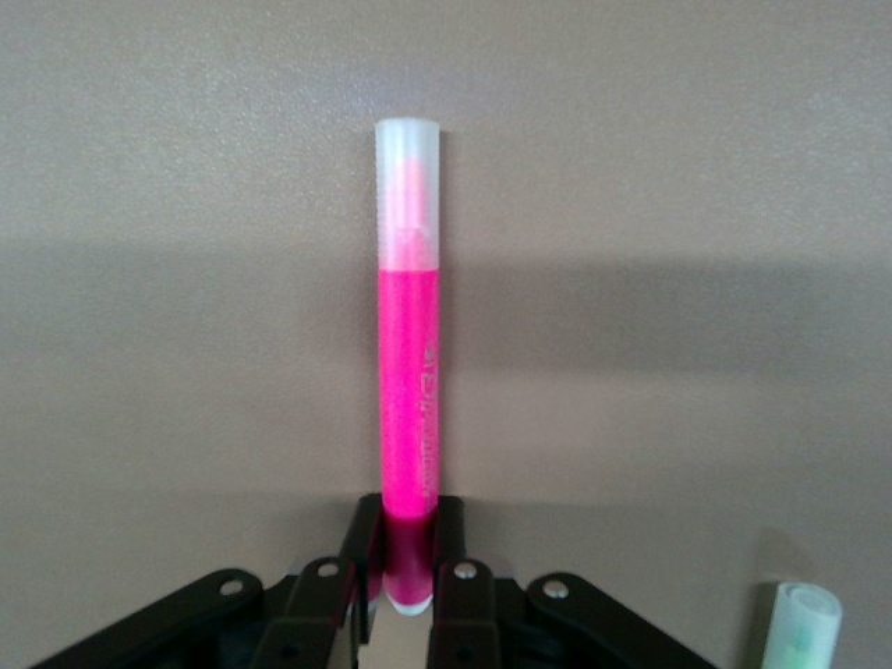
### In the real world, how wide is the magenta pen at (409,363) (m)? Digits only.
0.014

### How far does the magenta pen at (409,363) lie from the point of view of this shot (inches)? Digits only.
5.1

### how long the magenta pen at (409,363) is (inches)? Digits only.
5.0

